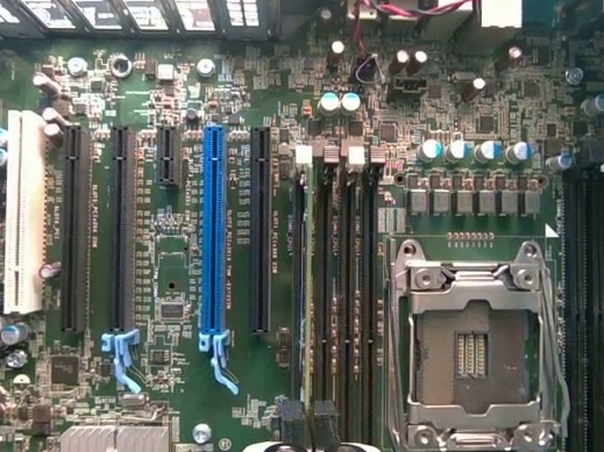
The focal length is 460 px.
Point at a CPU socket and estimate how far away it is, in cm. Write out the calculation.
Pixel: (478, 325)
Endpoints: (475, 262), (475, 450)
Apparent span = 450 - 262 = 188 px
True span ≈ 8.4 cm
Depth = focal length · true span / apparent span = 460 · 8.4 / 188 = 20.6 cm
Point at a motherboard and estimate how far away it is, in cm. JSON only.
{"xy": [225, 231], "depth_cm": 20.7}
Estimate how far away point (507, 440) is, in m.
0.20
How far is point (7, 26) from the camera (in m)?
0.20
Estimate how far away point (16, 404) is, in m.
0.20
